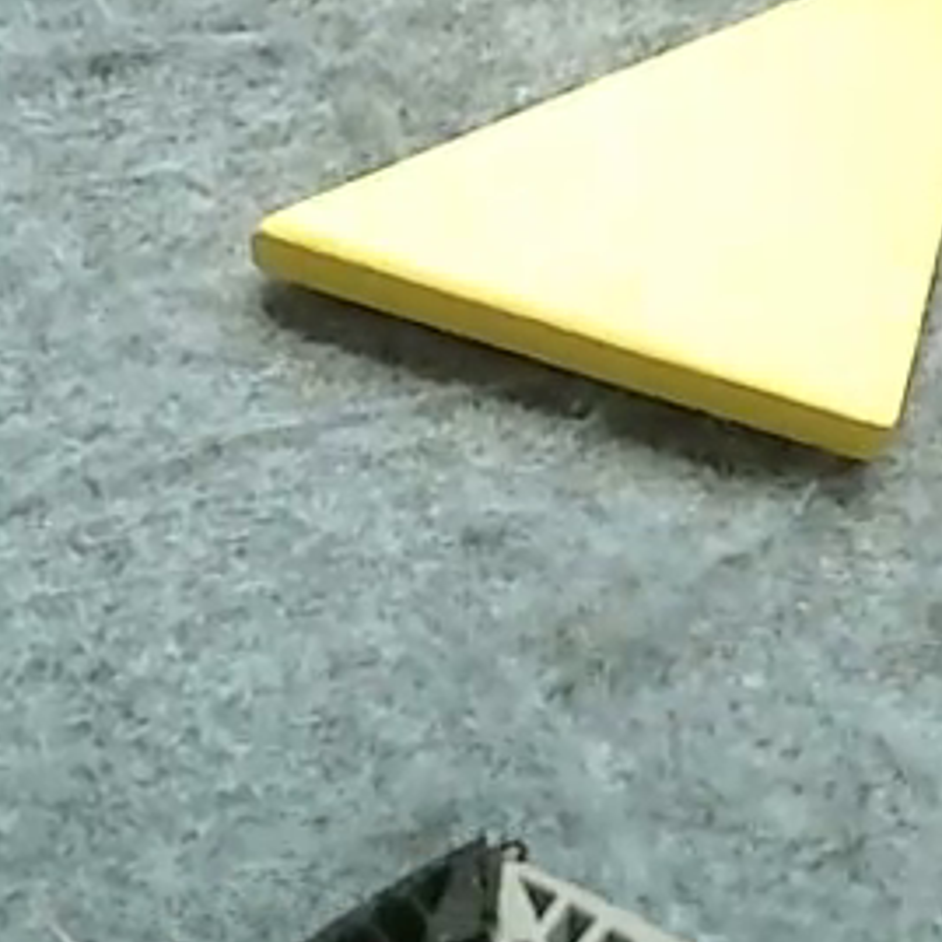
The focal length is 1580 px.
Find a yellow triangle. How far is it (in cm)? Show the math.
Location: (705, 229)
Edge pixels: (626, 71), (775, 431)
Span in pixels = √((775 - 626)² + (431 - 71)²) = 390 px
True span ≈ 4.2 cm
Distance from the camera = focal length × true span / span in pixels = 1580 × 4.2 / 390 = 17.0 cm
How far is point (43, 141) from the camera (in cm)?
16.8
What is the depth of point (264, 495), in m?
0.160
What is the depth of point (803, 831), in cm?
15.7
